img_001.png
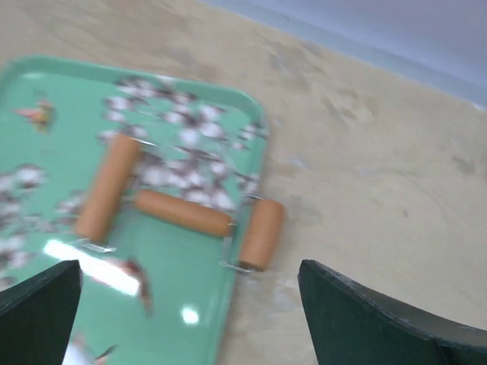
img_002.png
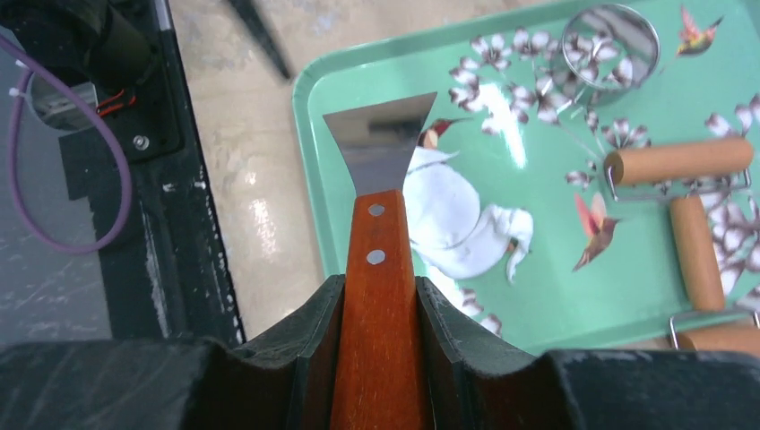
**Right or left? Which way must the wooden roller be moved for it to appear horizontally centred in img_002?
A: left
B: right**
A

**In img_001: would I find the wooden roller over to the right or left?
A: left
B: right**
A

